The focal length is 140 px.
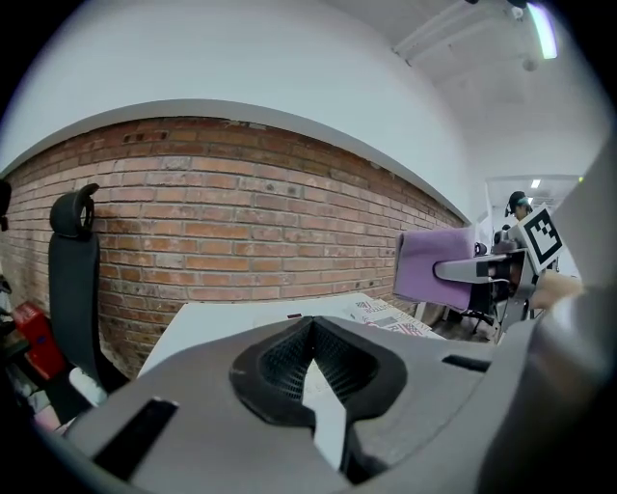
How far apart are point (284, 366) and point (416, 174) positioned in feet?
3.236

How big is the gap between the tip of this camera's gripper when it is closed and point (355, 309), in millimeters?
448

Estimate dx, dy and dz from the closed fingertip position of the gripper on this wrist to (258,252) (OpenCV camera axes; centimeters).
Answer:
(-20.0, -2.9, 42.0)

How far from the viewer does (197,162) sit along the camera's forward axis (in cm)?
40.2

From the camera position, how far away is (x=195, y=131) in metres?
0.375

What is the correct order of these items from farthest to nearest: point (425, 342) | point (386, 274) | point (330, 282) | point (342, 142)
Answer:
point (386, 274)
point (330, 282)
point (342, 142)
point (425, 342)

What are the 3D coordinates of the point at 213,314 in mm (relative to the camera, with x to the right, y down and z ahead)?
(-325, 230, 413)

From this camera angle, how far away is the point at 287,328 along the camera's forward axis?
8.9cm

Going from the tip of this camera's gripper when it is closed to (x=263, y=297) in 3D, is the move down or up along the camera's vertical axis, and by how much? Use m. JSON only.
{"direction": "down", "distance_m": 0.156}

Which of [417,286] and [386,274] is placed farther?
[386,274]

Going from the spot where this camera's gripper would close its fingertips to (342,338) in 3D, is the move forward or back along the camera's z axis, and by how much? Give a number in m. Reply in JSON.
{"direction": "back", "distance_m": 0.036}

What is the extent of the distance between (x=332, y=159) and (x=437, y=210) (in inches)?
46.51

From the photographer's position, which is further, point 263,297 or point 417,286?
point 263,297

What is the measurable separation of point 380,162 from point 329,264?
576mm

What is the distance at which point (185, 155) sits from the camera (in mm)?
380

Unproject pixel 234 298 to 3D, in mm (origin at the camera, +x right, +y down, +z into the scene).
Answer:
(-290, 204, 508)

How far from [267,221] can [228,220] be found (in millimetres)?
140

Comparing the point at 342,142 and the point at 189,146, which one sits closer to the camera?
the point at 189,146

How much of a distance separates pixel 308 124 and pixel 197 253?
0.607 metres

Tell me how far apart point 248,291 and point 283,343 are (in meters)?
0.524

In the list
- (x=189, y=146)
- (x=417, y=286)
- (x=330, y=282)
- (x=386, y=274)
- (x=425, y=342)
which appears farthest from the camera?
(x=386, y=274)

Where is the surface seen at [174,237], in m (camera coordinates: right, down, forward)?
(-0.474, -0.028, 0.404)

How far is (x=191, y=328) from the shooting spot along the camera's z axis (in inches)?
12.52

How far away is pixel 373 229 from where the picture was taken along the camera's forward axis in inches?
29.51

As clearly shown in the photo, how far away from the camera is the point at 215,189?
1.457 feet

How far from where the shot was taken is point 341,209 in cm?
65.5

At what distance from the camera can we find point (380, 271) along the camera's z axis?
80.8cm
